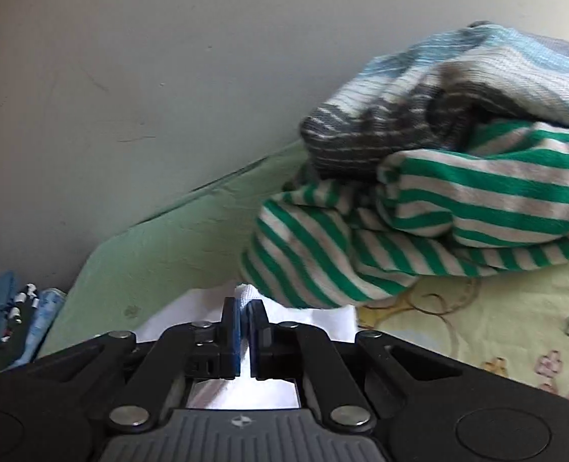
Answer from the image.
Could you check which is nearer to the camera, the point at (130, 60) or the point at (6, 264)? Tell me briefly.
Should be the point at (130, 60).

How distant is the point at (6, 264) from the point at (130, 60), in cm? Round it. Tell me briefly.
71 cm

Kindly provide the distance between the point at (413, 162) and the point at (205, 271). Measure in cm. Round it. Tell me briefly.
Straight line: 28 cm.

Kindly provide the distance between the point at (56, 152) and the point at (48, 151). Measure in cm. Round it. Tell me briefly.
About 2 cm apart.

